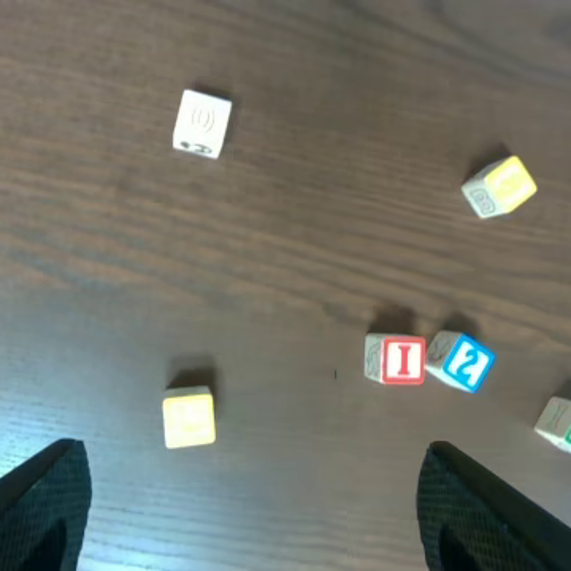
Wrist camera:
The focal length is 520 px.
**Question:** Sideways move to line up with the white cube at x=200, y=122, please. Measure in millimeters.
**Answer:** 30 mm left

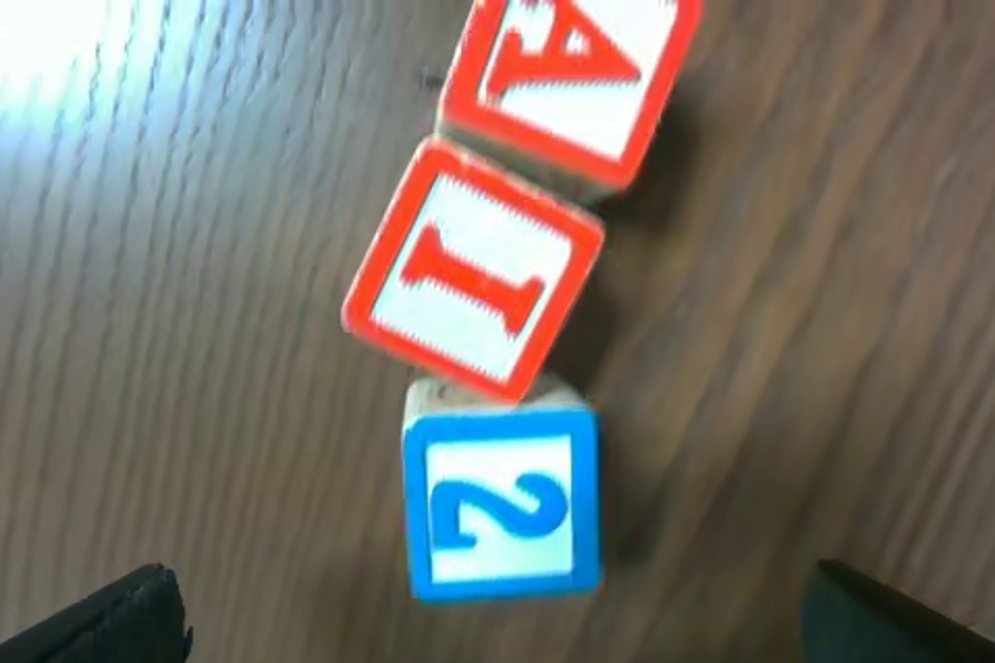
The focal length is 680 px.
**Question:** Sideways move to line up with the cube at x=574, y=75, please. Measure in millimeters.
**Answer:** 13 mm right

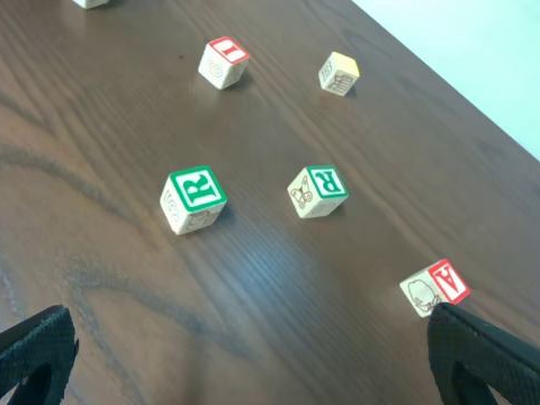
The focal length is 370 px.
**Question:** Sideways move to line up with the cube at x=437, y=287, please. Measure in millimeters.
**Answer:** 138 mm right

